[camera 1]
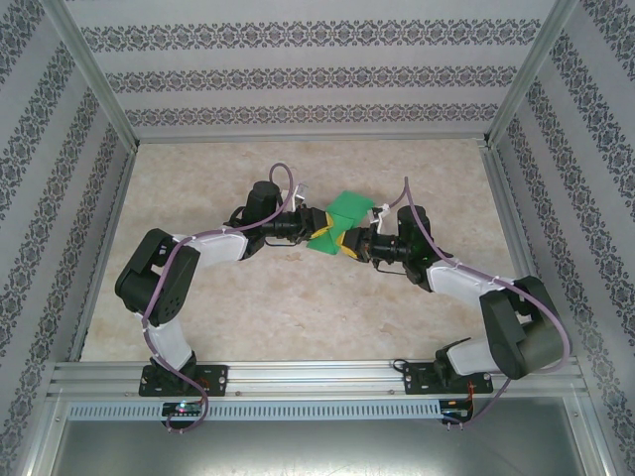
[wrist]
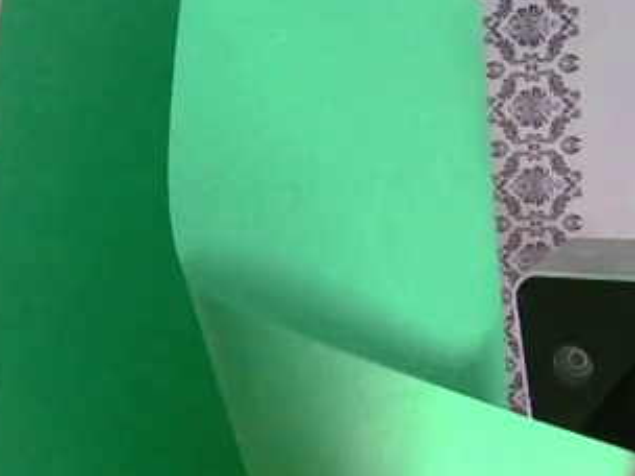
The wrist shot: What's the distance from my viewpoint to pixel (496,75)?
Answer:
63.4cm
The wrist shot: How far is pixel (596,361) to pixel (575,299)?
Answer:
1.4cm
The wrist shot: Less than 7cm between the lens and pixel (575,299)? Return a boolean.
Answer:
False
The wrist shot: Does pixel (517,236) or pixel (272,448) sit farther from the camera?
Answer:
Pixel (517,236)
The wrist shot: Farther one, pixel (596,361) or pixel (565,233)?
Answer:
Pixel (565,233)
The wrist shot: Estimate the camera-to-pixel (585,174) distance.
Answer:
62.2cm
